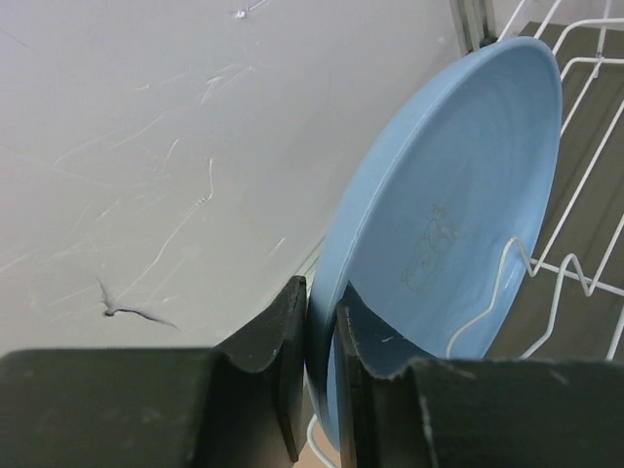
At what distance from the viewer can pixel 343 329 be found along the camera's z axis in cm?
9.2

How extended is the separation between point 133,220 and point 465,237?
0.252 metres

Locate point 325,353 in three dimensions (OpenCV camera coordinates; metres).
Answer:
(0.003, 0.037, 0.118)

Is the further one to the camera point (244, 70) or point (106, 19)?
point (244, 70)

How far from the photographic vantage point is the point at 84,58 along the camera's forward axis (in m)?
0.239

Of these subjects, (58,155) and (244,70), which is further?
(244,70)

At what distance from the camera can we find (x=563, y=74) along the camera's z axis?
1.118ft

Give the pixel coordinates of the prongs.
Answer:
(575,263)

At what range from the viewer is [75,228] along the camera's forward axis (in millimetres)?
284

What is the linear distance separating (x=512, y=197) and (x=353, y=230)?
0.512 feet

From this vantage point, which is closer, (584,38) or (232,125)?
(232,125)

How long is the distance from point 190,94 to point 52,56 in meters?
0.088

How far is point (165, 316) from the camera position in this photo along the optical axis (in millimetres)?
372

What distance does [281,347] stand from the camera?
0.258 feet

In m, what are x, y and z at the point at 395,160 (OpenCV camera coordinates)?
(0.024, -0.022, 0.115)

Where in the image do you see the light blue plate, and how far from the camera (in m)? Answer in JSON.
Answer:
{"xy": [458, 214], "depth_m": 0.200}

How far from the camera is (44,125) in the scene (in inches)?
9.56

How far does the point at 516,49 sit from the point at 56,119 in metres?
0.268

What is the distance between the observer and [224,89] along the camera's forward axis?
30.4 cm
